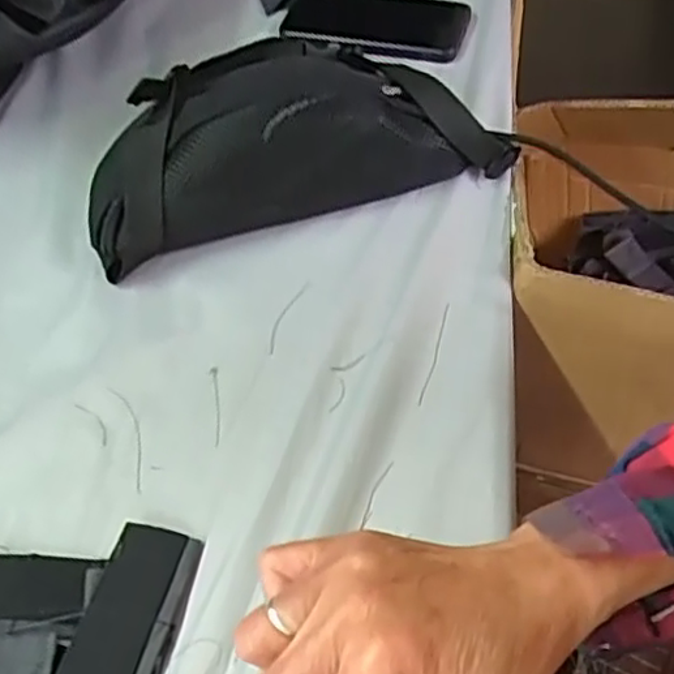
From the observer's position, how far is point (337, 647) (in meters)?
0.238

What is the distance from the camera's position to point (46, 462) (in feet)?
1.680

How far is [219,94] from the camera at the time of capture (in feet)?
1.981

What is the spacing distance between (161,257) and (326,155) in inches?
5.43

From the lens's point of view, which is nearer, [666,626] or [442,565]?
[442,565]

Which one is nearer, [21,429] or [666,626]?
[666,626]

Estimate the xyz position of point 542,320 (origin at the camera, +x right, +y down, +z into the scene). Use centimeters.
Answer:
(14.6, -1.2, 54.0)

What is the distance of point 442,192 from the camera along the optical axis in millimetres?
592

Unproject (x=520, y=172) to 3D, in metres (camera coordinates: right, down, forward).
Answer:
(0.234, -0.206, 0.987)

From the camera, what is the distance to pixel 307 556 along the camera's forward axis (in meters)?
0.278

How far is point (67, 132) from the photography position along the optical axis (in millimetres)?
694

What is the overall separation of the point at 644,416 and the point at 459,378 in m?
0.168

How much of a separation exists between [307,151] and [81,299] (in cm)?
19.0

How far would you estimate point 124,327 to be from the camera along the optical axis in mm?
562

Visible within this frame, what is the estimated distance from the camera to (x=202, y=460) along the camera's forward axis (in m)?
0.495

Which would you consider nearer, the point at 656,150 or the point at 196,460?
the point at 196,460

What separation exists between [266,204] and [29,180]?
0.215 m

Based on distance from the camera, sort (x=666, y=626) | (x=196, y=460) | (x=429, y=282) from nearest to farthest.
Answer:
(x=666, y=626)
(x=196, y=460)
(x=429, y=282)

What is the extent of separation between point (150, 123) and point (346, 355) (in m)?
0.213

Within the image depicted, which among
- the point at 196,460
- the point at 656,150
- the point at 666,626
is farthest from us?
the point at 656,150

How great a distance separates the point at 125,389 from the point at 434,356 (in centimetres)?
20.5

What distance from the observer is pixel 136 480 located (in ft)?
1.610

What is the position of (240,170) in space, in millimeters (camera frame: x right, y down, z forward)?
(-64, -114, 570)
